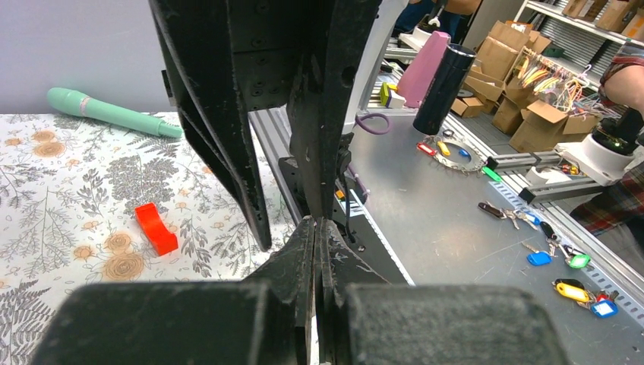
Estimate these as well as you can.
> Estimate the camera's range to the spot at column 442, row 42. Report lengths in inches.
About 33.5 inches
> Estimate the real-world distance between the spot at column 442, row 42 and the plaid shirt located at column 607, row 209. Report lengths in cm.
About 58.9 centimeters
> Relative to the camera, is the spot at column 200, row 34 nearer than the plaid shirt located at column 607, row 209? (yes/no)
Yes
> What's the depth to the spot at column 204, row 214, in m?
About 0.492 meters
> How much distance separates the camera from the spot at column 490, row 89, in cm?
About 317.4 centimeters
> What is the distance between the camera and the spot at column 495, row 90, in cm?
About 315.3 centimeters
